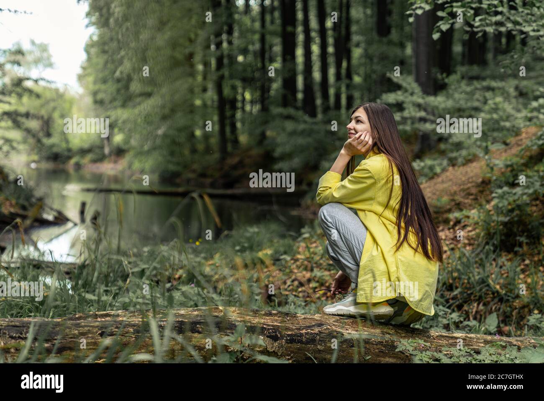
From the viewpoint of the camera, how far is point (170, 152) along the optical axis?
63.5 feet

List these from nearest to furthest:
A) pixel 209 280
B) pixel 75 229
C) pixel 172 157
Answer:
pixel 209 280 → pixel 75 229 → pixel 172 157

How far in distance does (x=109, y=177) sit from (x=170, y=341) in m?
24.3

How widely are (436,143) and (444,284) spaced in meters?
8.04

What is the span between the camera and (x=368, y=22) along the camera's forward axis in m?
20.8

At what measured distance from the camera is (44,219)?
11.3m

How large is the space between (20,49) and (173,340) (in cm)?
1055

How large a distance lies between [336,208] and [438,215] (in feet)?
13.7

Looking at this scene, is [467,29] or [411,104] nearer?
[467,29]

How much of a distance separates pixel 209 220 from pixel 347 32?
12368mm

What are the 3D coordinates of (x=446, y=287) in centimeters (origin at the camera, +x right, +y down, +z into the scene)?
(168, 84, 479)

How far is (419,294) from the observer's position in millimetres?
2727

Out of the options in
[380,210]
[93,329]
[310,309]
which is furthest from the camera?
[310,309]

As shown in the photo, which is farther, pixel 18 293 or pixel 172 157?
pixel 172 157

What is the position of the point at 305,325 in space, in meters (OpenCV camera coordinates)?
(0.18, 0.67, 2.65)

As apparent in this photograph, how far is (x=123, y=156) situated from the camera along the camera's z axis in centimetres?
3397

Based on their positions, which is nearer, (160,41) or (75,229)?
(75,229)

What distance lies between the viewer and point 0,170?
7918 mm

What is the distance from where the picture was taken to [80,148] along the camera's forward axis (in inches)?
1547

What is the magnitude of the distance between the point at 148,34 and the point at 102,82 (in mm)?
6820

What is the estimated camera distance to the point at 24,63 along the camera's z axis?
1377cm

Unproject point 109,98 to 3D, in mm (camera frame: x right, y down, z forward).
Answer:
(-6736, -4231, 20562)

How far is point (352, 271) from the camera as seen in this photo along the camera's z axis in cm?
282
